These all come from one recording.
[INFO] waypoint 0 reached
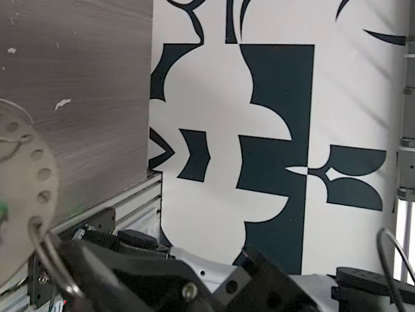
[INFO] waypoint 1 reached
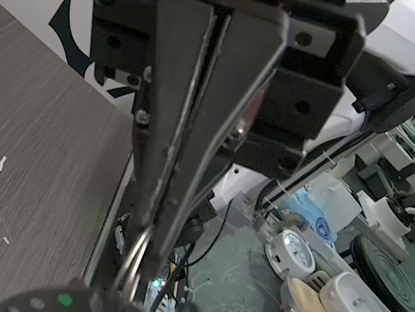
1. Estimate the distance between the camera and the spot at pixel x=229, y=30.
128 mm
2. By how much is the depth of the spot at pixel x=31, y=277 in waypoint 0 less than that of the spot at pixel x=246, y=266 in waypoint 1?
263 mm
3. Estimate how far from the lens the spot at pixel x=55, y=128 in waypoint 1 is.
574 mm
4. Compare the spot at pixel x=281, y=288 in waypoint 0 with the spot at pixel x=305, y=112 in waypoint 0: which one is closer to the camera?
the spot at pixel x=281, y=288 in waypoint 0
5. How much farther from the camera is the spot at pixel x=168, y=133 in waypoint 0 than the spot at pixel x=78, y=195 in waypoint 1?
308 mm
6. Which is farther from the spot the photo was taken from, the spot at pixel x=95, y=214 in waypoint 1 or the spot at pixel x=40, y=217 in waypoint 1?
the spot at pixel x=95, y=214 in waypoint 1
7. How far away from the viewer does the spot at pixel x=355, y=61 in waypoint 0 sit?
732 mm
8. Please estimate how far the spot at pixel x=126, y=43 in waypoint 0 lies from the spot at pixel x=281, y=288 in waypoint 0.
557 mm
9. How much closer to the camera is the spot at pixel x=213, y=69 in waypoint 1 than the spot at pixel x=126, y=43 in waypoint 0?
530 mm
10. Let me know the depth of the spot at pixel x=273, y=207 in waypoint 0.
809 mm
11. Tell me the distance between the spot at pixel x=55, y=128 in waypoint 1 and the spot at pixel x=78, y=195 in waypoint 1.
110 mm
